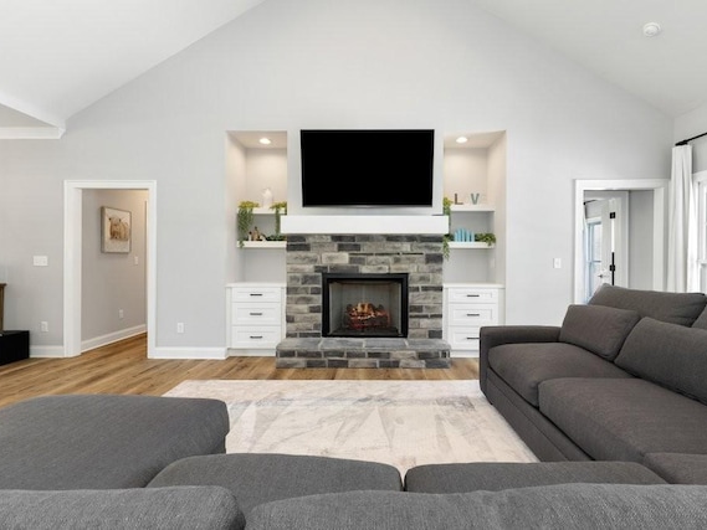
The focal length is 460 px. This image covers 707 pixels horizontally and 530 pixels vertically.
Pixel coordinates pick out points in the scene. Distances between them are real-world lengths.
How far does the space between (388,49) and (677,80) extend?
2919 millimetres

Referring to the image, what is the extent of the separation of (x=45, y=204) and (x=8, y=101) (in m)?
1.23

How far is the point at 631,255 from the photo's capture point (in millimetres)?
5845

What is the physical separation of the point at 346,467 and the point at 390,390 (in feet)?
8.32

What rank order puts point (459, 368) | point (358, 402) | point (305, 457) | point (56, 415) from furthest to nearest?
point (459, 368)
point (358, 402)
point (56, 415)
point (305, 457)

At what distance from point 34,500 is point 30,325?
5.61 m

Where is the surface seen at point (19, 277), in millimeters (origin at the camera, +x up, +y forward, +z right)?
(-139, 5178, -3714)

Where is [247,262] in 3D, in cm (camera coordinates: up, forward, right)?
(3, 572, -131)

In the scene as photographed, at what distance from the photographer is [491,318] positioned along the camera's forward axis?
508 centimetres

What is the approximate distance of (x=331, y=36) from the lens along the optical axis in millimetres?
5057

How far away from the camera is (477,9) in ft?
16.5

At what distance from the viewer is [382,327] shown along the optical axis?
536cm

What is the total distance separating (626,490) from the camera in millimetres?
594

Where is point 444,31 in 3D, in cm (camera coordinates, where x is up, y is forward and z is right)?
(259, 503, 101)

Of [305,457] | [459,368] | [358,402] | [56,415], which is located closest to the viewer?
[305,457]

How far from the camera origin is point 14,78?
13.5ft

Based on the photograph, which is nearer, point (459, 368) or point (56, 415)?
point (56, 415)

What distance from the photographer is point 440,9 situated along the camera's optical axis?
503cm

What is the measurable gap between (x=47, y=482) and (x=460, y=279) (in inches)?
195

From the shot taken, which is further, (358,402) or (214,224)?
(214,224)

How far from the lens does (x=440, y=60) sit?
5.03 metres

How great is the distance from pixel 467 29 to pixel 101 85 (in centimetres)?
400

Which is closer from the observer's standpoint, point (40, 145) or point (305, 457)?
point (305, 457)
